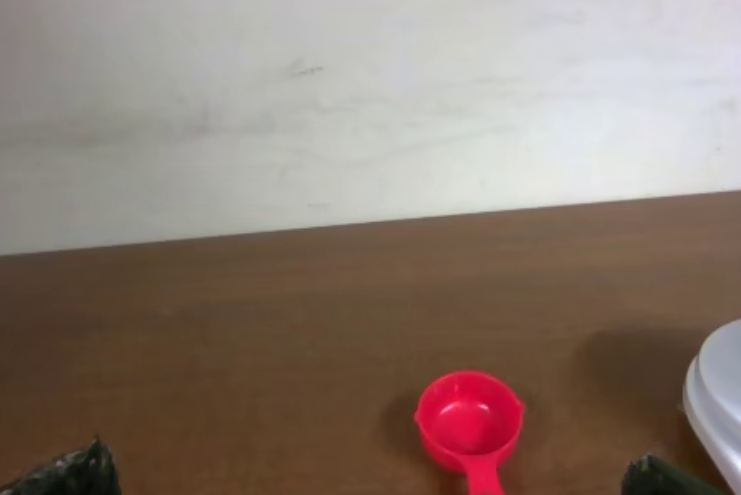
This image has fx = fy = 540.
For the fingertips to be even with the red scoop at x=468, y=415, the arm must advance 186 millimetres.
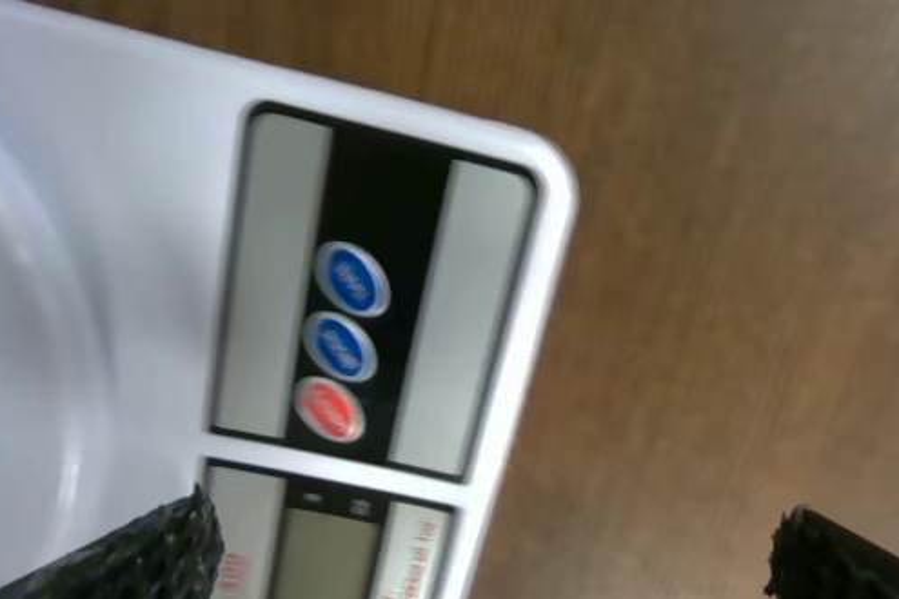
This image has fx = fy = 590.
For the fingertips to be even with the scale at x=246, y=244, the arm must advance 38 millimetres.
